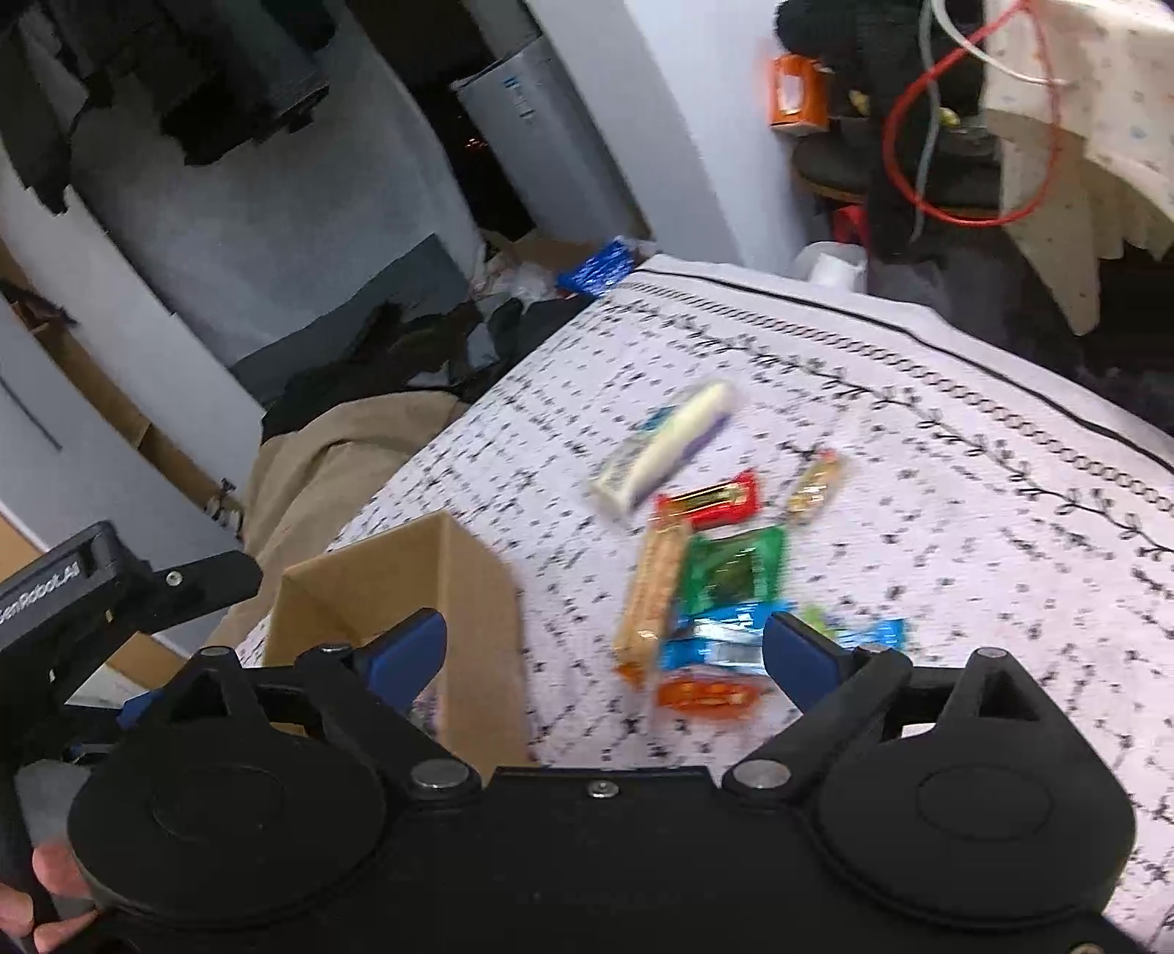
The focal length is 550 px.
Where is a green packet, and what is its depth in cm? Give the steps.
Location: (733, 570)
Opposite edges: (680, 578), (783, 566)
Size in the image = sqrt((783 - 680)**2 + (578 - 566)**2) = 104 px
Physical size ~ 5.6 cm
Distance from the camera = focal length * physical size / size in the image = 550 * 5.6 / 104 = 29.6 cm
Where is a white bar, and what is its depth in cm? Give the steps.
Location: (669, 445)
Opposite edges: (597, 505), (730, 380)
Size in the image = sqrt((730 - 597)**2 + (505 - 380)**2) = 183 px
Physical size ~ 13.1 cm
Distance from the camera = focal length * physical size / size in the image = 550 * 13.1 / 183 = 39.4 cm
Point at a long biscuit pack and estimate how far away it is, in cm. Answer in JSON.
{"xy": [654, 594], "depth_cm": 28.3}
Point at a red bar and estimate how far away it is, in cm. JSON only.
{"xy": [709, 500], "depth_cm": 33.1}
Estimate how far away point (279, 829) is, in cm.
4.0
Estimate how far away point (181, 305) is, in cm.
137.7
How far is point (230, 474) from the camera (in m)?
1.634
